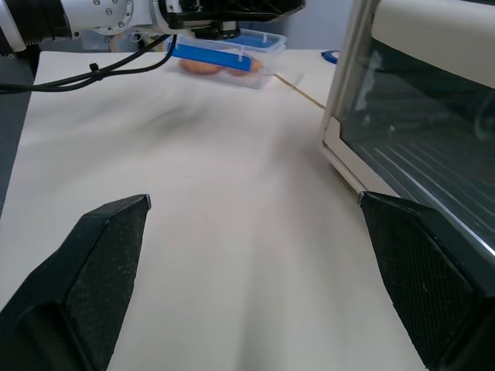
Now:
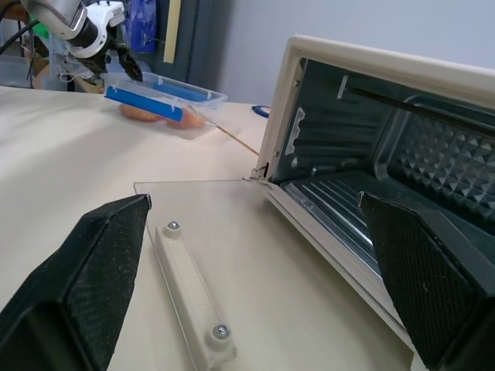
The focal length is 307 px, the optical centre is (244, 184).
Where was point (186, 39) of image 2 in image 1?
out of view
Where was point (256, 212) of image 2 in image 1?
[318, 178]
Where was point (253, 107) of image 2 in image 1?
[322, 53]
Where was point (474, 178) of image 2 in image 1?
out of view
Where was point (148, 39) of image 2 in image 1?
out of view
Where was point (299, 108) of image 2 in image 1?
[374, 54]
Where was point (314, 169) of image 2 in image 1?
[392, 128]
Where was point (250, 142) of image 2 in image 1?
[318, 95]
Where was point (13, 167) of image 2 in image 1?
[81, 132]
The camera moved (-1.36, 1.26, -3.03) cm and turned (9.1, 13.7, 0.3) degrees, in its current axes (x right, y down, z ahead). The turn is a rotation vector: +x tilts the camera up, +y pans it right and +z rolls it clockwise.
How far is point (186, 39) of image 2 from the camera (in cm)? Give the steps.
Match in image 1: out of view, so can't triangulate
Depth by eye: about 108.1 cm
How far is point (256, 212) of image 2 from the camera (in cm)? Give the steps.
Match in image 1: (318, 178)
Lens distortion: small
Corrected for the turn = (318, 178) rotated by (-9.1, -13.7, -0.3) degrees = (243, 227)
Disparity in y = 227 - 212 = 15 px
Pixels from centre = 227 - 184 = 43 px
Depth = (focal length * move down - pixels from centre * move ahead) / disparity = (307 * 1.26 - 43 * (-3.03)) / 15 = (386.82 - (-130.29)) / 15 = 517.11 / 15 = 34.5 cm
